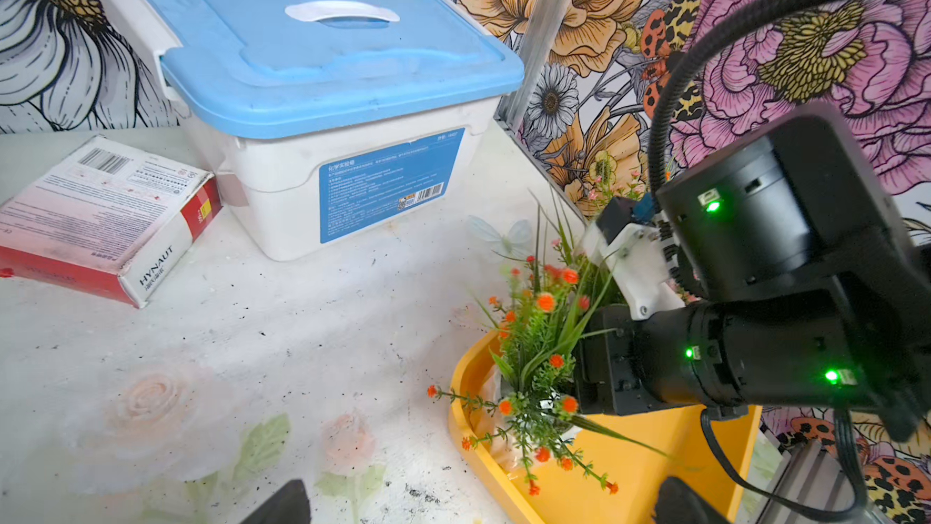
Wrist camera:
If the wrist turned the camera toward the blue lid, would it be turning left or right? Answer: Left
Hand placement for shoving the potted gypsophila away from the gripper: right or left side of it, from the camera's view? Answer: Left
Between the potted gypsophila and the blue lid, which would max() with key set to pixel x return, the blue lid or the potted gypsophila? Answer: The potted gypsophila
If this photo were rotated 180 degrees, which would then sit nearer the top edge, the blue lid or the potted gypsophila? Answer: The potted gypsophila
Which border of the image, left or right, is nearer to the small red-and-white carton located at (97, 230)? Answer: Left
